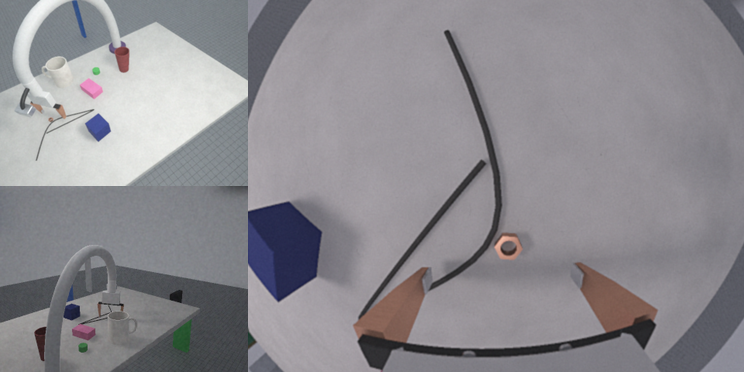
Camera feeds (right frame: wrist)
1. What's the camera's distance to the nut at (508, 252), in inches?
5.4 inches.
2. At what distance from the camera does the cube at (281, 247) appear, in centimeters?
Somewhere near 9.4 centimeters.
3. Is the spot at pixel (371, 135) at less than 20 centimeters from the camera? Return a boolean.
true
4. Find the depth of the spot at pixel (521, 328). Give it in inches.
That's 5.8 inches.
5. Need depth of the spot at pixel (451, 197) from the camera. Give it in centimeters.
Roughly 13.5 centimeters.
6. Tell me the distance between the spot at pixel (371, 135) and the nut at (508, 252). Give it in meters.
About 0.131 meters.
